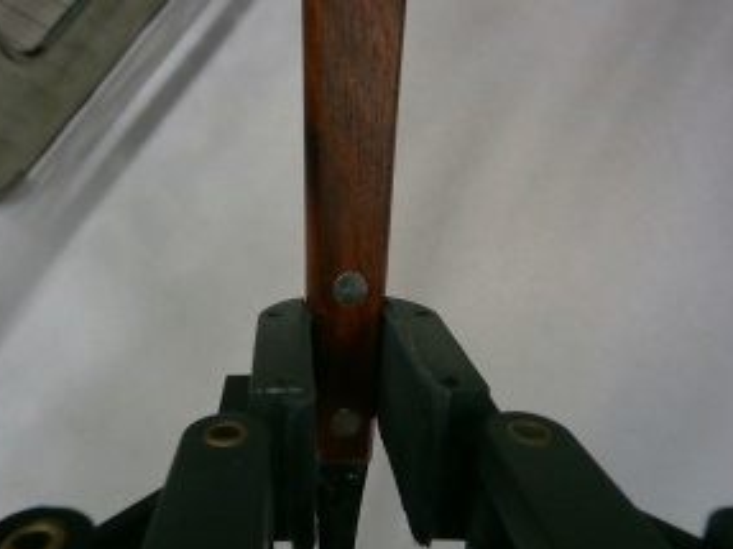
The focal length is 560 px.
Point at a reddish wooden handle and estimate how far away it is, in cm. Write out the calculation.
Location: (353, 29)
Opposite edges: (307, 231), (389, 231)
Size in pixels = 389 - 307 = 82 px
Actual size ≈ 1.2 cm
Distance from the camera = focal length · actual size / size in pixels = 560 · 1.2 / 82 = 8.2 cm
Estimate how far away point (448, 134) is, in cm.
18.0
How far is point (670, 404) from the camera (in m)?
0.160
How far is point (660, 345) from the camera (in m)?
0.164
